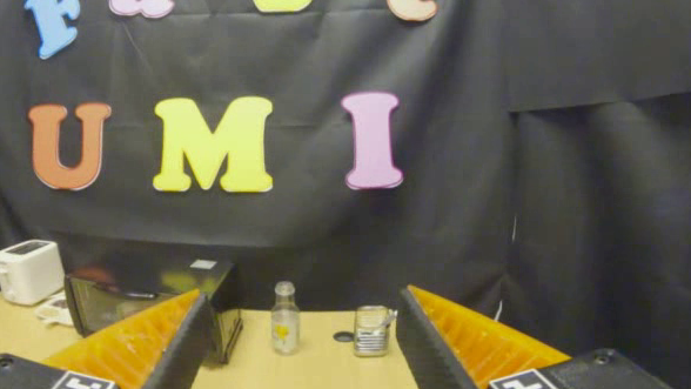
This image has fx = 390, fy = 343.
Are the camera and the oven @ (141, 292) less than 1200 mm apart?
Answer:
yes
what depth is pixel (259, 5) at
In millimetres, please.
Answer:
1022 mm
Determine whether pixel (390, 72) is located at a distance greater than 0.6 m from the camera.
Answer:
yes
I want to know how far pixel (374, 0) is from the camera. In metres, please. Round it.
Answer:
1.05 m
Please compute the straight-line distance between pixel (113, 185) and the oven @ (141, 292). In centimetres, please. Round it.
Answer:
47 cm
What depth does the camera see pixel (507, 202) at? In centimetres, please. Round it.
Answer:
110 cm
